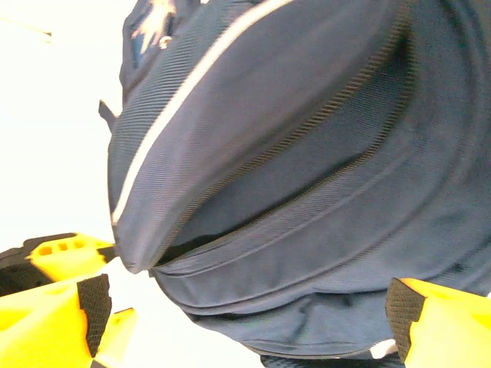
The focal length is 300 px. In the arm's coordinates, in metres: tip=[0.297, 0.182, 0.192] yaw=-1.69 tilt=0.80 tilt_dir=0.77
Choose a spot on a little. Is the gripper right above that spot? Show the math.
Little: pixel (192, 247)
Spot straight below the gripper: (335, 253)
Offset right in the image ~ -0.102 m
Offset up in the image ~ -0.011 m
Image right, in the arm's axes = (cos(yaw), sin(yaw)) = (cos(-1.69), sin(-1.69)) = (-0.119, -0.993)
Image up, in the arm's axes = (-sin(yaw), cos(yaw)) = (0.993, -0.119)
Move = offset right * image right + offset up * image up = -0.102 * (-0.119, -0.993) + (-0.011) * (0.993, -0.119) = (0.001, 0.103) m
New position = tip + move = (0.297, 0.182) + (0.001, 0.103) = (0.298, 0.285) m
Distance to move = sqrt(0.001**2 + 0.103**2) = 0.103 m
Lined up (within 0.02 m)? 0.103 >= 0.02, so no
